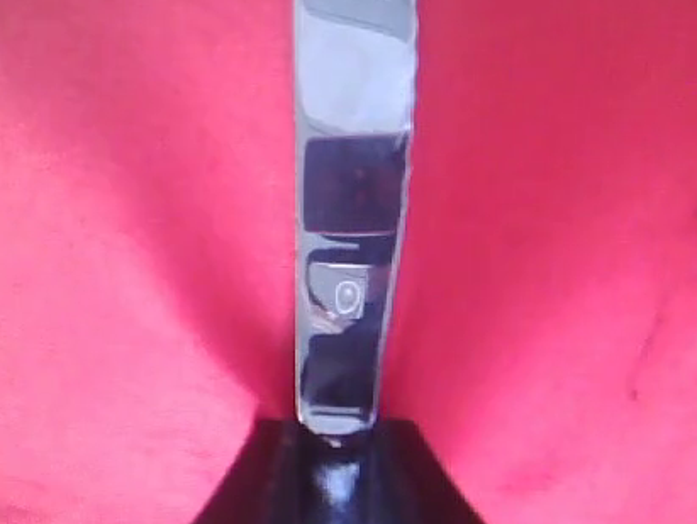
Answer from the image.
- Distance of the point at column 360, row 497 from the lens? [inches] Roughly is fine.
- 4 in
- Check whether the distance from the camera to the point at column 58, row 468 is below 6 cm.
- no
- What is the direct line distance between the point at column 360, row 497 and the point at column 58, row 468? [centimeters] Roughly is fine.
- 5 cm
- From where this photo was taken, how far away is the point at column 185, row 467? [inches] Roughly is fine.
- 5 in
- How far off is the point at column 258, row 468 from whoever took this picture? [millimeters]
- 99 mm
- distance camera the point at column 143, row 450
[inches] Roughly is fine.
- 5 in
